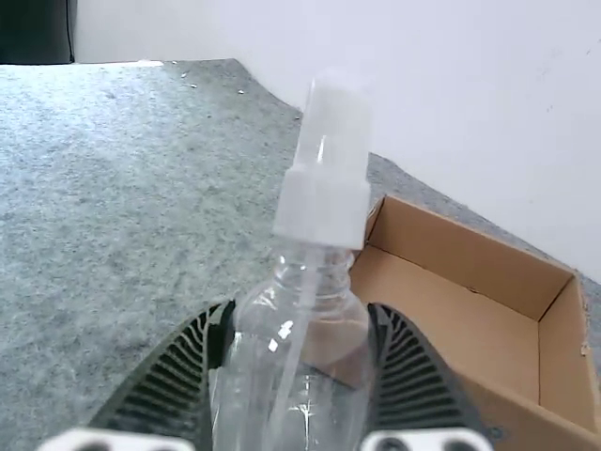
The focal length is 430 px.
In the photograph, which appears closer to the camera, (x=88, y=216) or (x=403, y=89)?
(x=88, y=216)

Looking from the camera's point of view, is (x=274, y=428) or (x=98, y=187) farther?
(x=98, y=187)

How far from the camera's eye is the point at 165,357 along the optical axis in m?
0.098

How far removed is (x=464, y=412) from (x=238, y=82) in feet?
2.009

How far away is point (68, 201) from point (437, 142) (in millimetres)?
407

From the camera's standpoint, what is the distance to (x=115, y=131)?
435 mm

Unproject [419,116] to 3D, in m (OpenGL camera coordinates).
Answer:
(0.151, 0.132, -0.527)

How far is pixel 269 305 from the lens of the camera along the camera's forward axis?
11.6 centimetres

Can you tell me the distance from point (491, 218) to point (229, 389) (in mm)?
457

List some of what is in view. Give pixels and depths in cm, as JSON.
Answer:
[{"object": "bottle", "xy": [300, 377], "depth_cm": 11.3}]

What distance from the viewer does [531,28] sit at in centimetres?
41.0

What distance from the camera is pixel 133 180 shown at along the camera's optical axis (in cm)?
37.1

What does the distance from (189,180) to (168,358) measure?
0.309 m

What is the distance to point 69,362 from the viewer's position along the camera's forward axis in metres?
0.227

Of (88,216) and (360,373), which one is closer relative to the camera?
(360,373)

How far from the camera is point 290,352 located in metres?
0.113

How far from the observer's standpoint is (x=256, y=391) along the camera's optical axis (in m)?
0.115

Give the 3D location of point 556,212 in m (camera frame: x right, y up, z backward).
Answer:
(0.272, 0.011, -0.449)
